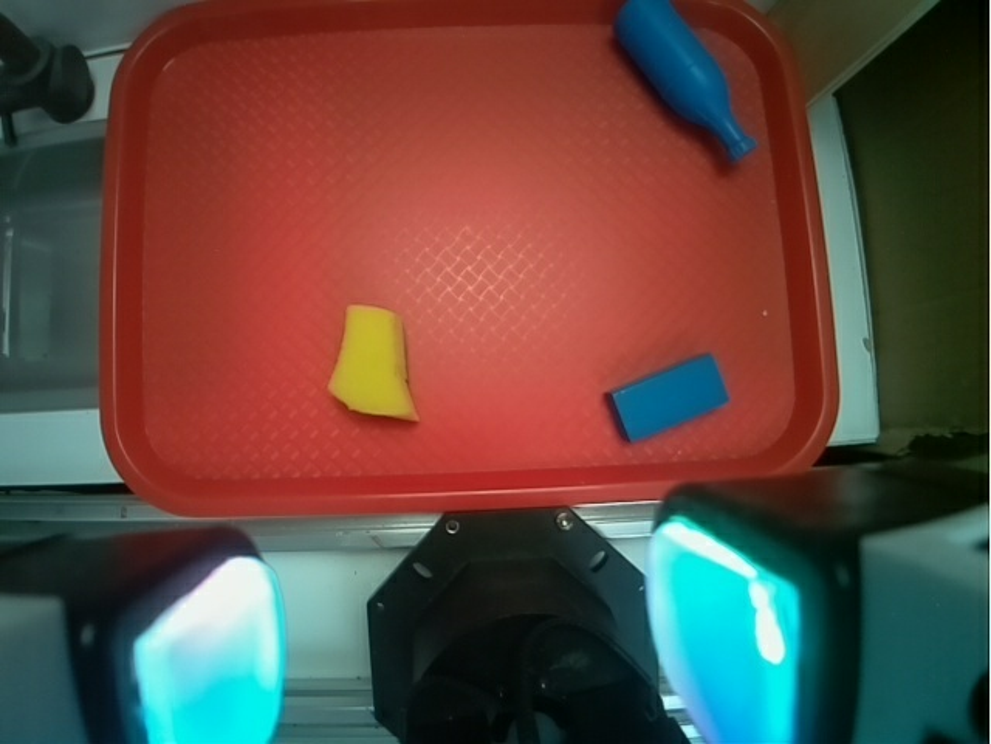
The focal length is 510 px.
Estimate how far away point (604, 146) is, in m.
0.317
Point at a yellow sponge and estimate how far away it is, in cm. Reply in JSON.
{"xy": [375, 363], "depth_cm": 29.6}
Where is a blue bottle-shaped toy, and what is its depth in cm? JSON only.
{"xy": [683, 70], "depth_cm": 29.2}
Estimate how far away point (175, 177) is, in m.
0.311
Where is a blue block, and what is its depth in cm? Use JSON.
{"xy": [668, 399], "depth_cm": 29.7}
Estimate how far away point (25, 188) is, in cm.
32.1
